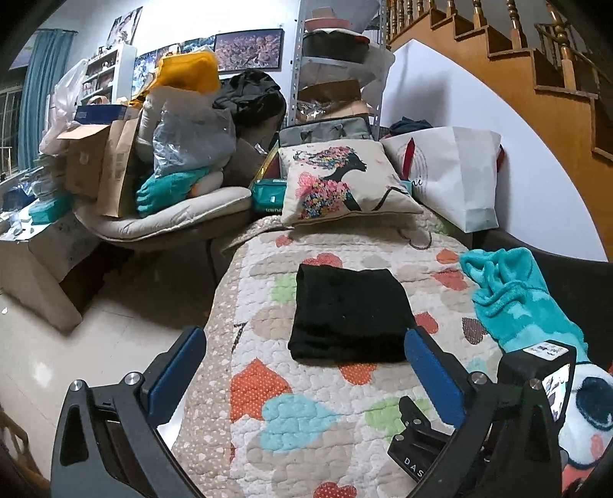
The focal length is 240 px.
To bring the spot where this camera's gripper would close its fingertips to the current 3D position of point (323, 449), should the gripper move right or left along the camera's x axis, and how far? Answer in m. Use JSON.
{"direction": "right", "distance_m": 0.022}

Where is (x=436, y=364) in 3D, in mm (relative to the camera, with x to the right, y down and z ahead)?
(52, 43, 76)

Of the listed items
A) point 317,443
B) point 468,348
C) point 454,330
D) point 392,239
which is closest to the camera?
point 317,443

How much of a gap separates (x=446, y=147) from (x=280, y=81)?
193.5cm

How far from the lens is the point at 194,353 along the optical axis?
0.311ft

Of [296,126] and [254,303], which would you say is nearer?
[254,303]

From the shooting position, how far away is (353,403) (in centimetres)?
26.3

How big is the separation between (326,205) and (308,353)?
1.253ft

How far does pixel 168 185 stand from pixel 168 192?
0.022 m

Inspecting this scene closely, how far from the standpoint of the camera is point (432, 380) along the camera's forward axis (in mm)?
77

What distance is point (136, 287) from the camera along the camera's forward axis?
91.9cm

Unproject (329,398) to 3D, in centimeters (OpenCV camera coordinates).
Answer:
(3.1, 18.6, 26.9)

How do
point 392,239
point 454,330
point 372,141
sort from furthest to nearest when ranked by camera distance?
point 372,141 > point 392,239 > point 454,330

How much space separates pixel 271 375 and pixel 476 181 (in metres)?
0.734

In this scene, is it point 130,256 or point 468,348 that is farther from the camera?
point 130,256

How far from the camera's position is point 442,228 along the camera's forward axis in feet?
2.291

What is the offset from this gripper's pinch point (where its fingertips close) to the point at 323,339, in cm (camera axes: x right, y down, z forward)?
(2.6, 8.1, 19.0)

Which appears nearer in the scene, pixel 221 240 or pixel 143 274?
pixel 221 240

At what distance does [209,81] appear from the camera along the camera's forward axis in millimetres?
691

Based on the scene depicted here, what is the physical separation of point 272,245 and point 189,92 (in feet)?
2.129

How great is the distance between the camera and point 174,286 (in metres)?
0.966

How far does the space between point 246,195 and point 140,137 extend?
0.495m

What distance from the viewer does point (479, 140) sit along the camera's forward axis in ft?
1.692

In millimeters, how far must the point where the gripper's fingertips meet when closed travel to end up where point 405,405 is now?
151

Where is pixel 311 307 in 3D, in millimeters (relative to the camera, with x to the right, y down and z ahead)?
(9, 72, 337)

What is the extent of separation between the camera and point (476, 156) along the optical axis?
0.531 meters

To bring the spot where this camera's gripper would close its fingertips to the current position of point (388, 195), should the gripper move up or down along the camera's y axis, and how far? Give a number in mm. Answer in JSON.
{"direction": "up", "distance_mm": 194}
